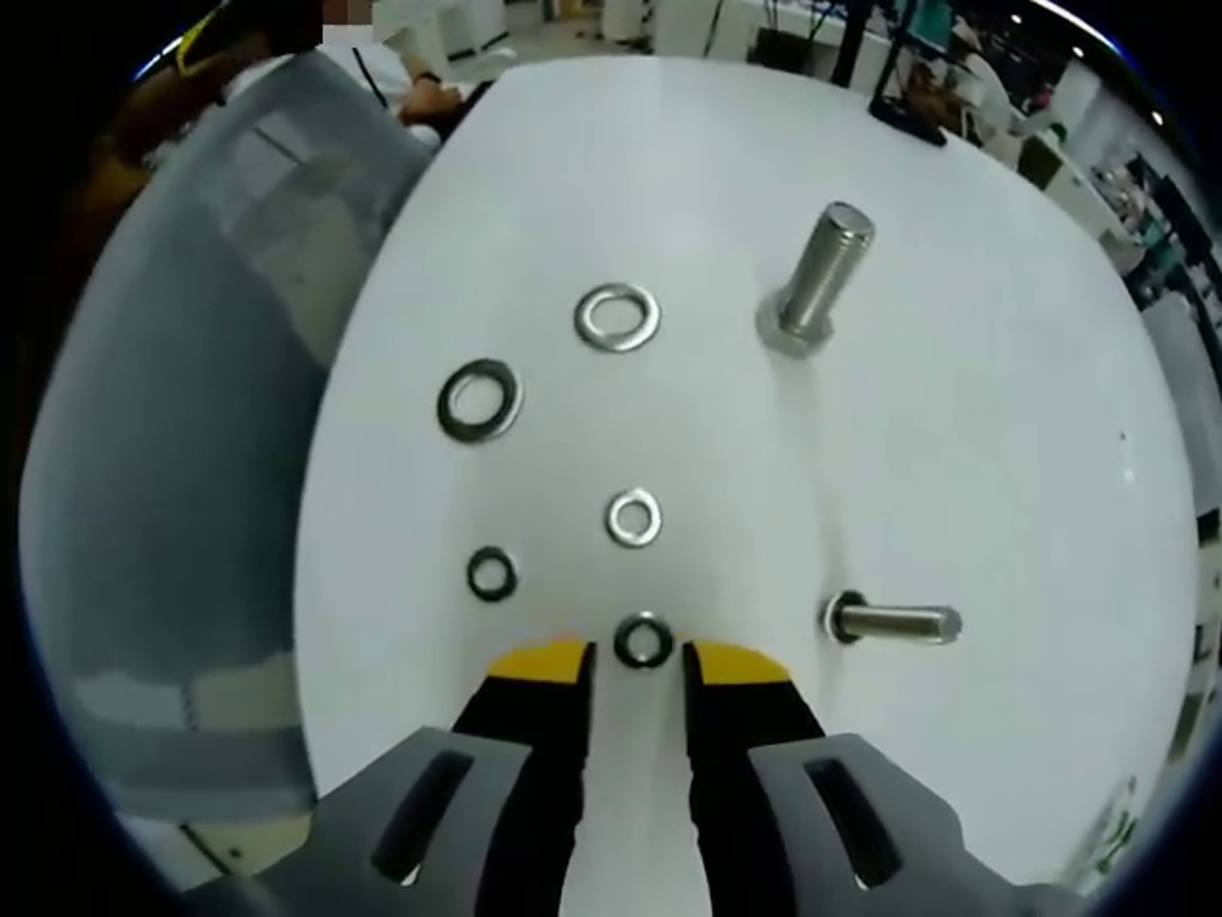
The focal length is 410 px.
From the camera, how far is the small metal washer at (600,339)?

Roughly 6.2 in

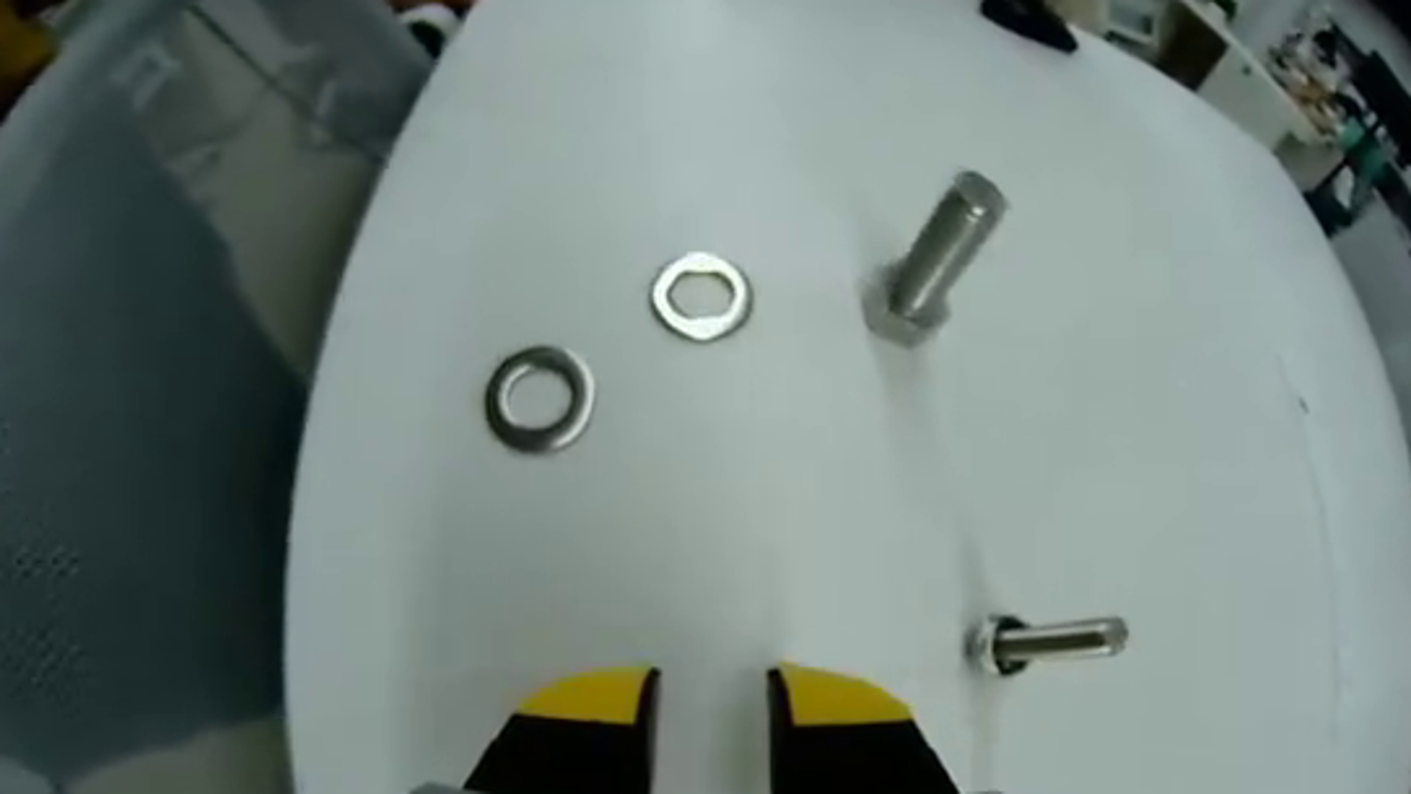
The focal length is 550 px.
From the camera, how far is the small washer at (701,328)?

Roughly 7.2 in

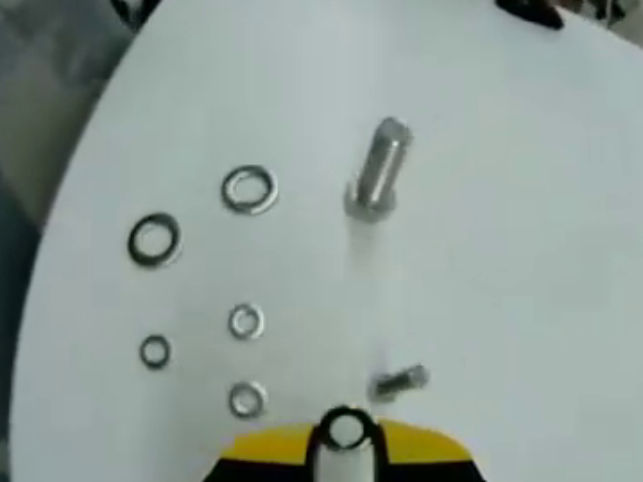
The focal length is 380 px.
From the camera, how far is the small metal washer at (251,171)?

Roughly 9.4 in

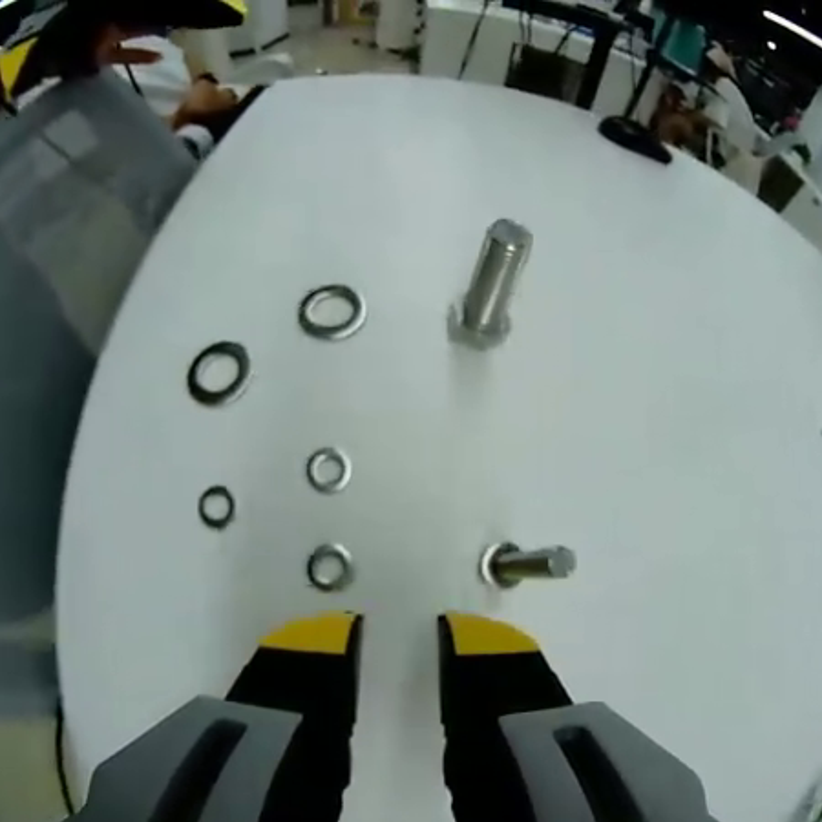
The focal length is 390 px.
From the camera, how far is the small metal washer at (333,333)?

Roughly 7.3 in

